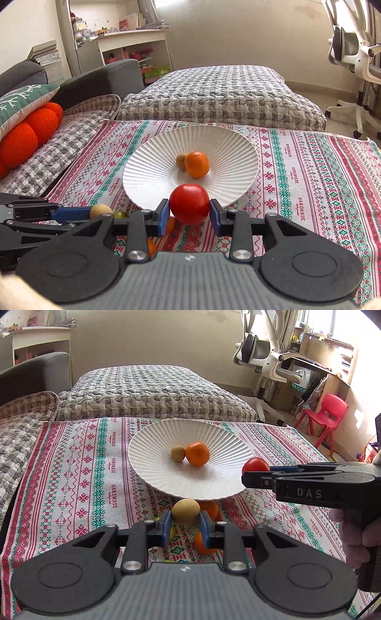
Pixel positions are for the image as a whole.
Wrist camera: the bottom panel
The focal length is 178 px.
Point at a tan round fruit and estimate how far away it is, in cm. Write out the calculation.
Position in the image: (186, 510)
Edges: (185, 498), (186, 525)
Apparent size = √((186 − 185)² + (525 − 498)²) = 27 px
True size ≈ 2.4 cm
Depth = focal length × true size ÷ apparent size = 178 × 2.4 ÷ 27 = 15.8 cm
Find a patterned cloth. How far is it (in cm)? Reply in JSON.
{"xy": [79, 482], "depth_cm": 24.6}
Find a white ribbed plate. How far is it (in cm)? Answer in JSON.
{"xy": [155, 462], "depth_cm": 28.1}
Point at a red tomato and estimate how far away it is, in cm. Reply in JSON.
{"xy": [255, 465], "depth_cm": 18.7}
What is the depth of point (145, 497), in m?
0.242
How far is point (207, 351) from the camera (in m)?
1.629
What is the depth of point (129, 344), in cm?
137.5
